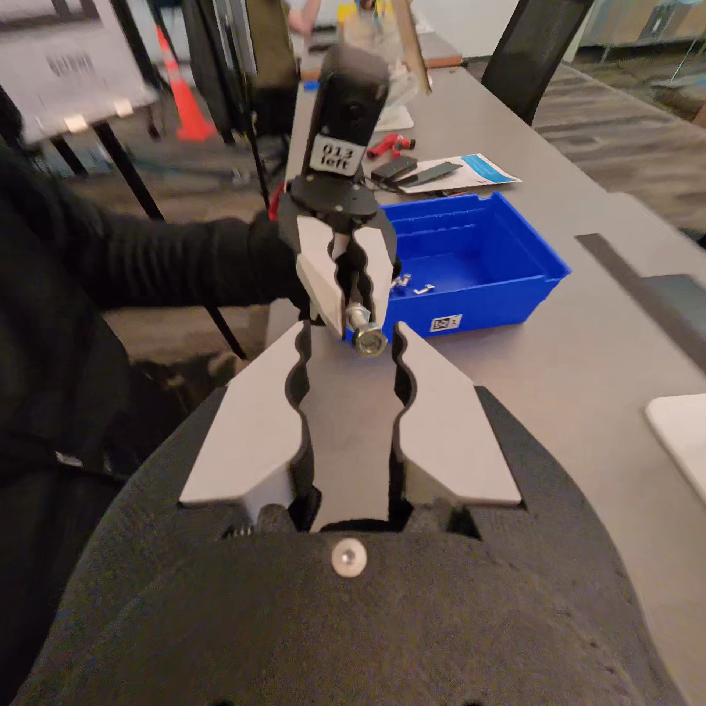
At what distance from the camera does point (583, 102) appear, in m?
~2.826 metres
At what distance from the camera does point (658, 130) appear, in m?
~2.367 metres
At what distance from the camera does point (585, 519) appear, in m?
~0.059 metres
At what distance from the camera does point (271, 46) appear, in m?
~1.482 metres
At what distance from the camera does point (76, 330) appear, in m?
~0.255 metres
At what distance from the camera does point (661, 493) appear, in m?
~0.304 metres
